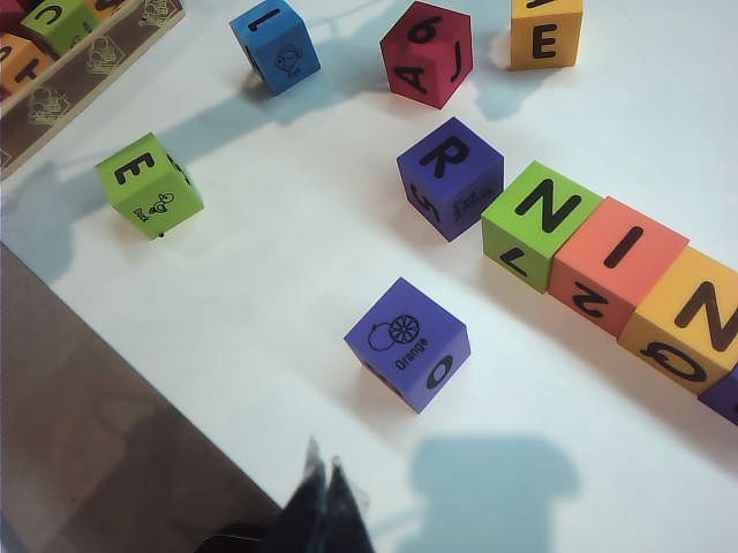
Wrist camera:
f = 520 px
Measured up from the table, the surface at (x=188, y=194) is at 2.3 centimetres.
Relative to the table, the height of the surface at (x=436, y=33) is 5.0 centimetres.
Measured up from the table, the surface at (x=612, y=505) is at 0.0 centimetres.
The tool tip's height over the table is 23.8 centimetres.
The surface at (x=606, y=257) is 5.1 centimetres above the table.
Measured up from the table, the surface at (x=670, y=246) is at 5.0 centimetres.
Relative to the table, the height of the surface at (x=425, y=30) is 5.1 centimetres.
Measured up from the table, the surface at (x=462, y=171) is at 5.1 centimetres.
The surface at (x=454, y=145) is 5.1 centimetres above the table.
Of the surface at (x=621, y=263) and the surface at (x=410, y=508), the surface at (x=621, y=263) is higher.
